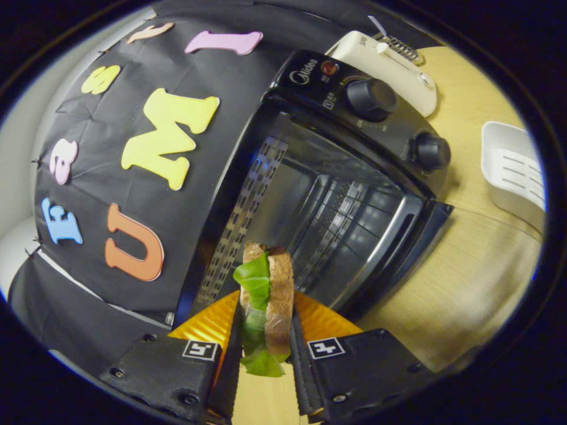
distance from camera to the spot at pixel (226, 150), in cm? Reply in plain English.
The camera is 51 centimeters from the spot at pixel (226, 150).

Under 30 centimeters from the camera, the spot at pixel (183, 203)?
no

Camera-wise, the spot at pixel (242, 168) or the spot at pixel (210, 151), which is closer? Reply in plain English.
the spot at pixel (242, 168)

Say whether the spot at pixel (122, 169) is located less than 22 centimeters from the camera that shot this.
no

